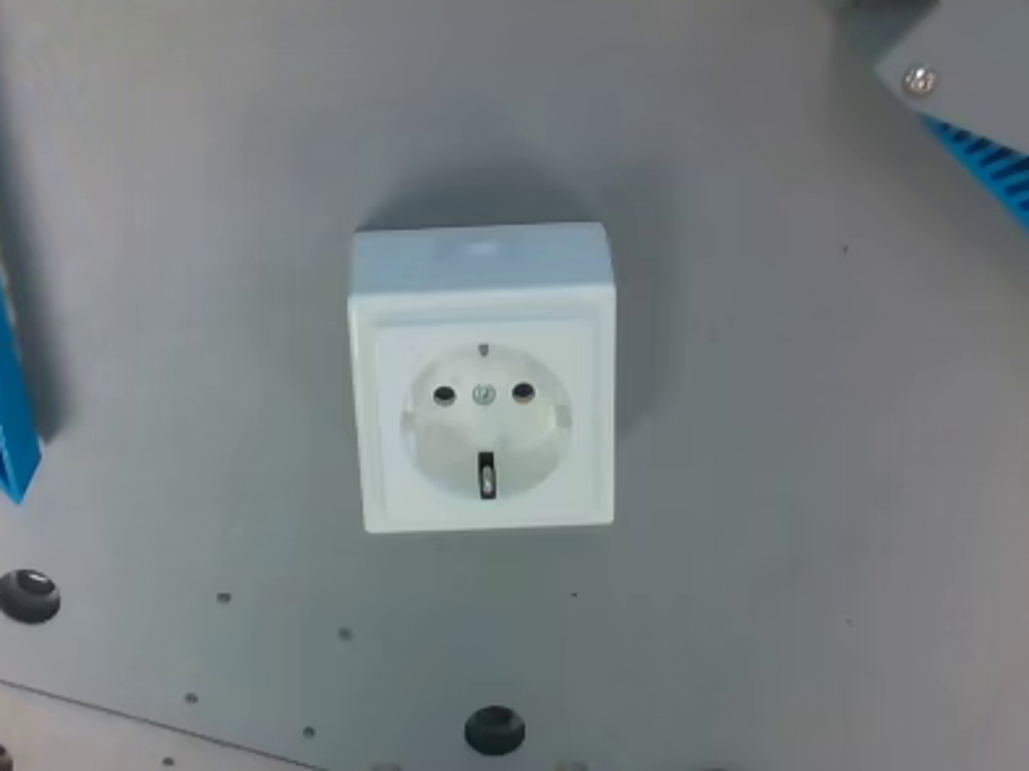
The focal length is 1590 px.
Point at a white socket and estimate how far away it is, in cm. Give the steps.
Pixel: (479, 328)
Edge pixels: (479, 230), (490, 525)
Apparent size = √((490 − 479)² + (525 − 230)²) = 295 px
Actual size ≈ 7.2 cm
Distance from the camera = focal length × actual size ÷ apparent size = 1590 × 7.2 ÷ 295 = 38.8 cm
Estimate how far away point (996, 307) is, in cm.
40.4
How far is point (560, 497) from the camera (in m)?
0.378
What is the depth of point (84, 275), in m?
0.403
